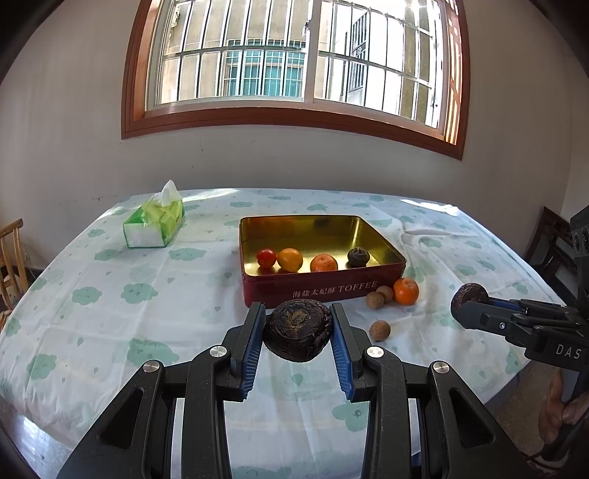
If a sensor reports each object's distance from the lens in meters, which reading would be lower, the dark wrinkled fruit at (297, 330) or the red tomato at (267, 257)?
the dark wrinkled fruit
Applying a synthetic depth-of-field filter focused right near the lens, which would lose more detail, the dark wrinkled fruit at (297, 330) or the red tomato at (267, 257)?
the red tomato
